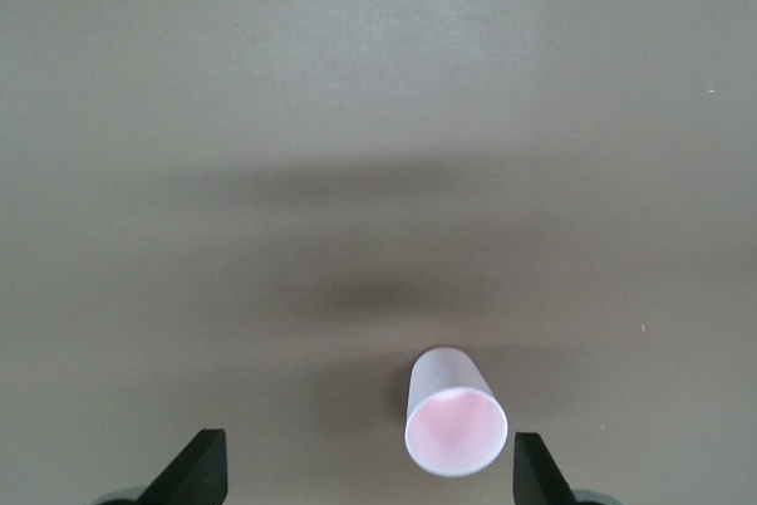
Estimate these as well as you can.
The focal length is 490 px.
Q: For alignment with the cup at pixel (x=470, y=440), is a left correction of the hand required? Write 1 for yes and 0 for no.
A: 0
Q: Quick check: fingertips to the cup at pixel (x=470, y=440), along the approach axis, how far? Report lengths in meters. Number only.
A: 0.210
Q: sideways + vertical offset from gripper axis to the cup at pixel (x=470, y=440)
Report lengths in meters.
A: 0.063 to the right, then 0.101 down
